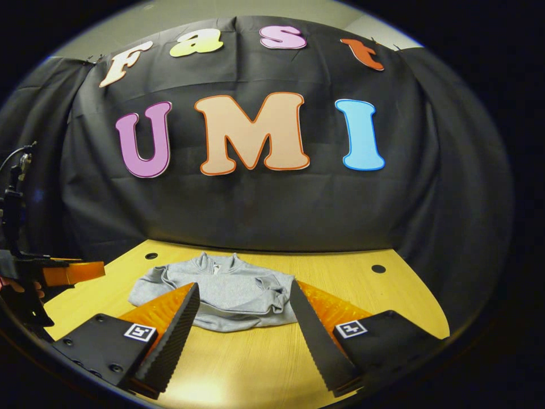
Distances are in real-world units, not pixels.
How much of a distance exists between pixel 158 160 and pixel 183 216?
0.850ft

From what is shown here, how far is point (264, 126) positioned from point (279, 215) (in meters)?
0.348

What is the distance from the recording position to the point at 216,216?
63.6cm

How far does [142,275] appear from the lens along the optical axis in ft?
1.433

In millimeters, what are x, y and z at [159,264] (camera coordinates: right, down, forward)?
(-385, 240, 508)

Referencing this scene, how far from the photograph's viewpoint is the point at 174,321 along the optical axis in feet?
0.232

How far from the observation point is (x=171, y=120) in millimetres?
533

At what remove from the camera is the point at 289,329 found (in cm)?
29.4

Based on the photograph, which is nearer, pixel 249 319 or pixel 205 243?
pixel 249 319

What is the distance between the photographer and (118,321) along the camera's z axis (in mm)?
48

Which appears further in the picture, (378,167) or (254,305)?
(378,167)

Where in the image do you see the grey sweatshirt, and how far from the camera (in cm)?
[227,289], 39.2 cm

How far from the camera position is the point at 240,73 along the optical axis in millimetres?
517

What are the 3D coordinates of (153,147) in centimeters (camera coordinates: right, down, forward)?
(-43.0, -24.6, 53.9)

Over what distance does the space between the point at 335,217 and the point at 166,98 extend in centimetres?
81.4

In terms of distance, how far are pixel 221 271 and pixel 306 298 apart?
1.555 feet

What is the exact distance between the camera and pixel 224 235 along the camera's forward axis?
0.655 metres

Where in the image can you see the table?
(243, 363)
